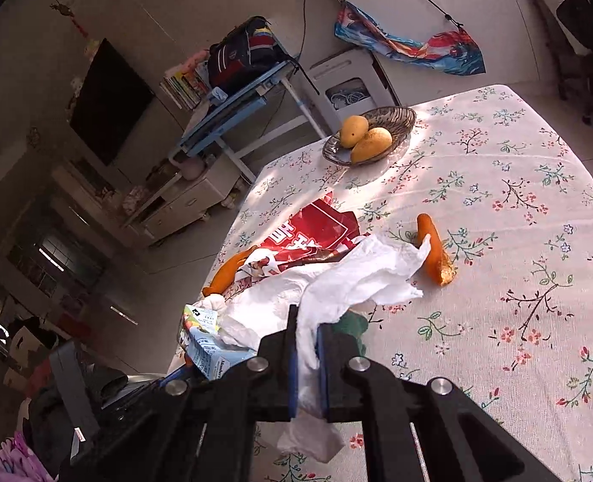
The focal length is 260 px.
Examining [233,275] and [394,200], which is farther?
[233,275]

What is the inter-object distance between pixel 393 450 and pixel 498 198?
0.221m

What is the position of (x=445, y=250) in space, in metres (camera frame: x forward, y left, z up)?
(0.185, -0.119, -0.007)

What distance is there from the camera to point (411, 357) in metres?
0.149

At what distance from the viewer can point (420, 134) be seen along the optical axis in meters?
0.300

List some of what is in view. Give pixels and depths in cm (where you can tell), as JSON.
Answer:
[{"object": "white tissue", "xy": [359, 279], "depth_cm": 11.9}, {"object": "cloth", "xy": [521, 219], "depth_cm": 15.0}, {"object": "thin peel", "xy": [434, 254]}, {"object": "large peel", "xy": [228, 271], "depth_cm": 32.1}, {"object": "carton", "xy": [205, 343], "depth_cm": 19.5}, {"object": "bowl", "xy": [397, 116], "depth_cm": 34.8}]

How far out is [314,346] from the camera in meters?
0.097

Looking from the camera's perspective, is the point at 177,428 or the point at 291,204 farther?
the point at 291,204

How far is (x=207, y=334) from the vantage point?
0.694 feet

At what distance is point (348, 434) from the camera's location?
0.135 meters

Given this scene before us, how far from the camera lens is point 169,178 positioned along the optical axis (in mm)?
1684

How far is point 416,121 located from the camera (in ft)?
1.059

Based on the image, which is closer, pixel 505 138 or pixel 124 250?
pixel 505 138

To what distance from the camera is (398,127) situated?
336 mm

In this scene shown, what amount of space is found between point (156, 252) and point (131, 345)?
1021mm

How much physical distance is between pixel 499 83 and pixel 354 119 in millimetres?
1069

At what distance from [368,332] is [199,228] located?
1.882m

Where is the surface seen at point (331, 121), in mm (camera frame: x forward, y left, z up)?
(1212, -169, 600)
